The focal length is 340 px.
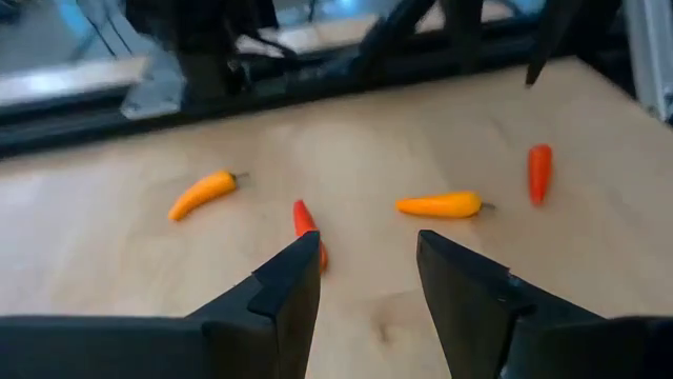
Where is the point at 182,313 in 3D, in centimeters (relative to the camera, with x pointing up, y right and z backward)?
(-7.2, -9.4, -20.3)

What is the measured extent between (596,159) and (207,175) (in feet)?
0.983

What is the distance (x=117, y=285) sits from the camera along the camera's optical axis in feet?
0.721

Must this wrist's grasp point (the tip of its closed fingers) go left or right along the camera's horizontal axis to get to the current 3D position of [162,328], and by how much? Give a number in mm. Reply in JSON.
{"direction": "left", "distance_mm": 28}

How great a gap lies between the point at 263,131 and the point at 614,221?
0.894ft

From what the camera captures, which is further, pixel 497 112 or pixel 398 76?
pixel 398 76

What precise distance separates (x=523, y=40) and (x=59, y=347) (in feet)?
1.339

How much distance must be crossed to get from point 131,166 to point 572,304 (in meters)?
0.328

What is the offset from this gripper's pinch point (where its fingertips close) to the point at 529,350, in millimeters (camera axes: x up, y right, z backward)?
(-6, 20, 56)

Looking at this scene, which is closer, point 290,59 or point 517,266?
point 517,266

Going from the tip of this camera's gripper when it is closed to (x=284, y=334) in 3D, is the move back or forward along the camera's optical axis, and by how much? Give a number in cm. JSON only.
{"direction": "back", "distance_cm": 4.6}

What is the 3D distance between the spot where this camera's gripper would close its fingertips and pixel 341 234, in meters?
0.120

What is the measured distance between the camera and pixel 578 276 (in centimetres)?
19.3

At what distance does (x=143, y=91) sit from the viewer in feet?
1.097

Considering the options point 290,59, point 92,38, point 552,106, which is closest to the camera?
point 552,106

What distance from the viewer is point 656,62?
273 mm

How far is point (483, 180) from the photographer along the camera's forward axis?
0.247m

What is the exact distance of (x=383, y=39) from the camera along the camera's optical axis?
30.3cm

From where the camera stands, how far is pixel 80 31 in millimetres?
2776

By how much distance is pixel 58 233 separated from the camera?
0.836ft

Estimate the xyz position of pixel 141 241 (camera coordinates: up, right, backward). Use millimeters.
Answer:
(-35, -141, -241)

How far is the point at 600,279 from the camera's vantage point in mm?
190

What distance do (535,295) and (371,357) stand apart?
131 millimetres

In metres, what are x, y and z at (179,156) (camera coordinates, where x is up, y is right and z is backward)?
(0.032, -0.141, -0.300)

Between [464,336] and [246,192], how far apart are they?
8.42 inches

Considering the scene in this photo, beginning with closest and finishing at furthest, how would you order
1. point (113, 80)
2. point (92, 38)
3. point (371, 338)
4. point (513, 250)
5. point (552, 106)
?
1. point (371, 338)
2. point (513, 250)
3. point (552, 106)
4. point (113, 80)
5. point (92, 38)

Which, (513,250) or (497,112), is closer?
(513,250)
